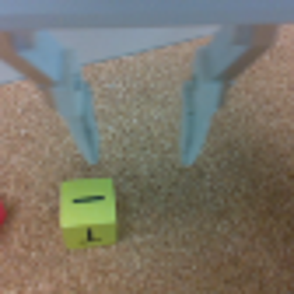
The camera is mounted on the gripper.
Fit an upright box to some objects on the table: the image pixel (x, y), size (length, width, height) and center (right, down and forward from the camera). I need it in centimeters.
- yellow-green cube: [85, 208], [3.6, 3.4, 3.6], [-3.9, 4.7, 25.3] cm

